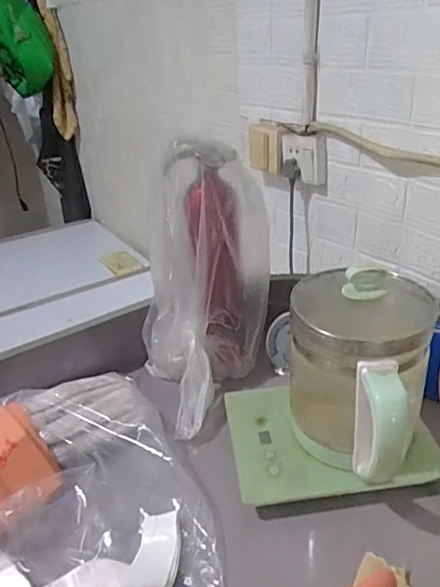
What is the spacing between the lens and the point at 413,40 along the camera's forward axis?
2.130 feet

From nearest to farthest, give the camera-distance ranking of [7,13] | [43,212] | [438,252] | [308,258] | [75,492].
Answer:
[75,492] → [438,252] → [308,258] → [7,13] → [43,212]

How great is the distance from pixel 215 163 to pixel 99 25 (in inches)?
33.00

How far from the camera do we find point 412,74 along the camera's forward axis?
0.67 metres

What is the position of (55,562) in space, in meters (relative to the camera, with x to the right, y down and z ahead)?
(-0.165, 0.270, 0.510)

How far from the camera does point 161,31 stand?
1.06 meters

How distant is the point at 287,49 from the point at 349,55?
0.420ft

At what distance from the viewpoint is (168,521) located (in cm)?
54.0

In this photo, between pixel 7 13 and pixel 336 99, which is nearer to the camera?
pixel 336 99

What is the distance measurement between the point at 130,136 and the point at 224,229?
874mm

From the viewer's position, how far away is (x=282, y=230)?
101.0cm

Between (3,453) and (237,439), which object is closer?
(3,453)

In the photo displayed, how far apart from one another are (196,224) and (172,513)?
1.126 feet

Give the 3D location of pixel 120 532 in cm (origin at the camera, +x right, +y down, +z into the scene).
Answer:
(-10.5, 25.2, 53.3)

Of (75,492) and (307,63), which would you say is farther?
(307,63)

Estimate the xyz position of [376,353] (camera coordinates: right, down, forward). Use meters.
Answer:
(0.154, 0.060, 0.492)

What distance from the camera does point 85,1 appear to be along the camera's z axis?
1.23 meters

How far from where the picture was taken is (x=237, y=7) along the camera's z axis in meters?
0.86

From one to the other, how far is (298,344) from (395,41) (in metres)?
0.45

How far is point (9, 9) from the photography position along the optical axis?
1.23m

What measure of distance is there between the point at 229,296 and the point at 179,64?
25.22 inches

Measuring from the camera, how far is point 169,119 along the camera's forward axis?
1.22 meters

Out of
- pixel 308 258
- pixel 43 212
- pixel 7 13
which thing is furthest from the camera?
pixel 43 212
